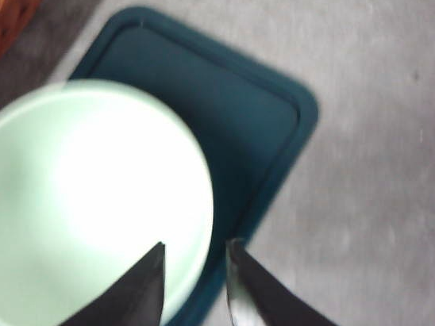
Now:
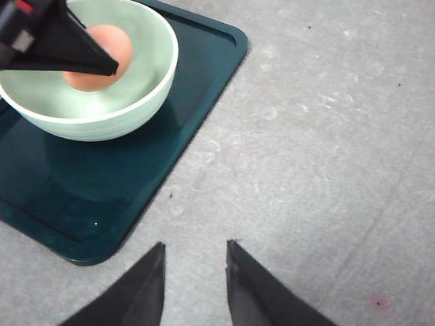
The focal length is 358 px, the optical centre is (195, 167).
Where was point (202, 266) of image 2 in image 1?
out of view
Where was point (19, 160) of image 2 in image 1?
hidden
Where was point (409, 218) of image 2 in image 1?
out of view
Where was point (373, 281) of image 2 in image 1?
out of view
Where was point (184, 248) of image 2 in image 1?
out of view
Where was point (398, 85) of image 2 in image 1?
out of view
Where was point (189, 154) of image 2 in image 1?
[222, 309]
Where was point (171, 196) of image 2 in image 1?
out of view
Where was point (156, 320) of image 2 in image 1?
on the gripper
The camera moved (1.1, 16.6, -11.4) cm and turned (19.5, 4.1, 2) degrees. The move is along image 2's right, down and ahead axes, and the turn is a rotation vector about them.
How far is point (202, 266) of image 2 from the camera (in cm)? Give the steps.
Same point in image 1: out of view, so can't triangulate
Estimated depth ≈ 24.8 cm
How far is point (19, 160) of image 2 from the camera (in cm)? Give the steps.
Same point in image 1: hidden, so can't triangulate
Estimated depth ≈ 28.6 cm
